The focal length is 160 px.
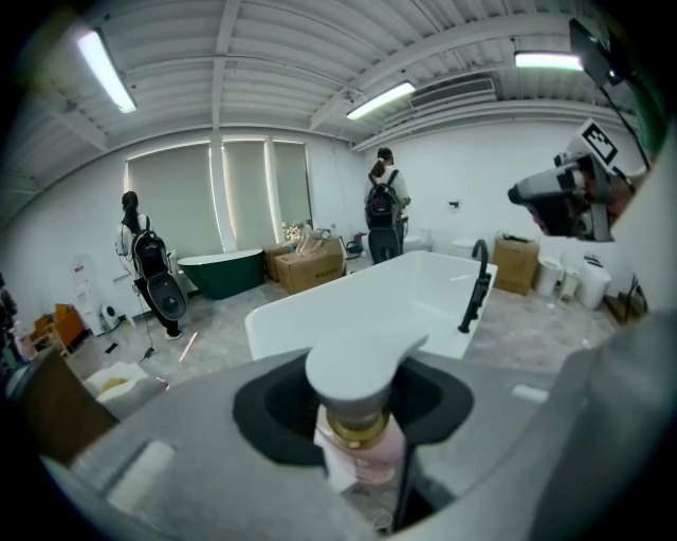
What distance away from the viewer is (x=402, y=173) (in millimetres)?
3057

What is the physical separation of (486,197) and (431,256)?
6.485 feet

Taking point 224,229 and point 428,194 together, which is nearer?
point 224,229

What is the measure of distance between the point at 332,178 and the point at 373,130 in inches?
56.84

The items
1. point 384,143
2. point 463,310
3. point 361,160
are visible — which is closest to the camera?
point 463,310

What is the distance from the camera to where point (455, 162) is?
7.190 ft

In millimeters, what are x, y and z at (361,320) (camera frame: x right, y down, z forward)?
(99, 355, 1026)

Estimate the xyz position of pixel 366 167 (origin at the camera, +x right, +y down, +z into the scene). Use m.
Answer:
(0.519, -2.576, 3.709)

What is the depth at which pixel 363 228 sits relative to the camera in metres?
4.119

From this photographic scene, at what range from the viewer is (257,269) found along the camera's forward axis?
2262mm

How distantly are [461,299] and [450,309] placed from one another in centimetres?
12.6

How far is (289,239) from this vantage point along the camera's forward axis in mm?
3166

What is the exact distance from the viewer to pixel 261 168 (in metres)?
2.473

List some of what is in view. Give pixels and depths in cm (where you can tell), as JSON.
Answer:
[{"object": "bathtub", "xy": [348, 301], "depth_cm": 96.3}, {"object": "black faucet", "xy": [479, 285], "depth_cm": 38.6}, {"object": "pale pink bottle", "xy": [365, 453]}, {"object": "white pump cap", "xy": [358, 367]}]

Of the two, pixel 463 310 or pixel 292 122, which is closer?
pixel 463 310

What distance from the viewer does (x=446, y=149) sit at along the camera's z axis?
2.212 m

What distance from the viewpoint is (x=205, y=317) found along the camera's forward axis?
152.7 cm

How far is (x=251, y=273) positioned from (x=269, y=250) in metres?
0.427
